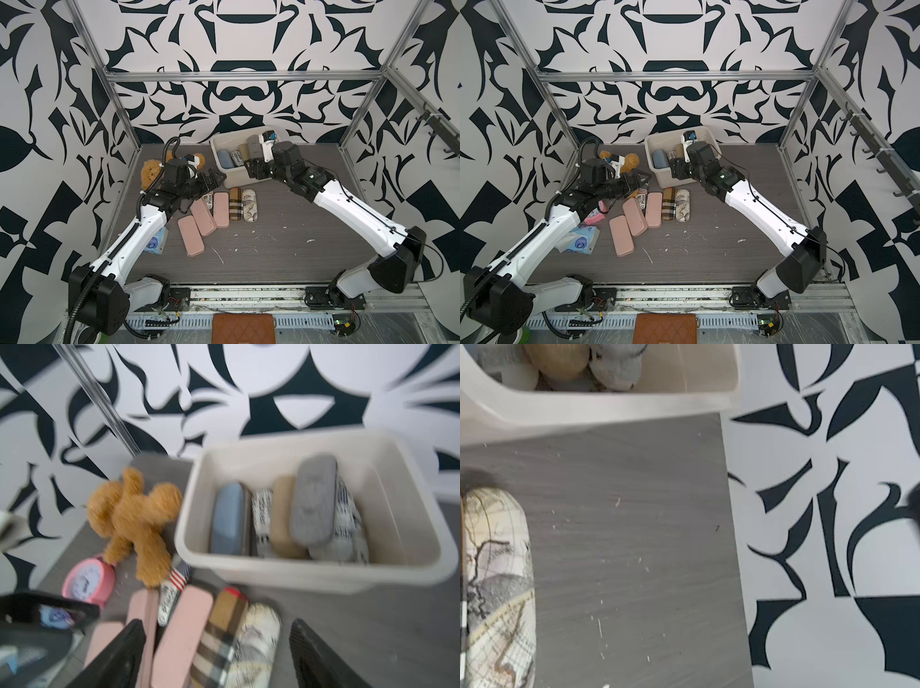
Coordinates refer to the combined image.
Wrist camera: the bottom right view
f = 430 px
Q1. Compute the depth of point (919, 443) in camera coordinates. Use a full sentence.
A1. Point (919, 443) has a depth from the camera of 76.1 centimeters.

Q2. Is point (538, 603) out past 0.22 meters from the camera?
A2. Yes

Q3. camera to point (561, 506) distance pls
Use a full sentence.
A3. Point (561, 506) lies at roughly 42.4 centimeters from the camera.

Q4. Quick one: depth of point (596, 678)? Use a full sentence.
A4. The distance between the lens and point (596, 678) is 43.7 centimeters.

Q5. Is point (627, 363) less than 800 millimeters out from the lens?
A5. Yes

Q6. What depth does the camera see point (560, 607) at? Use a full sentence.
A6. In camera coordinates, point (560, 607) has a depth of 40.3 centimeters.

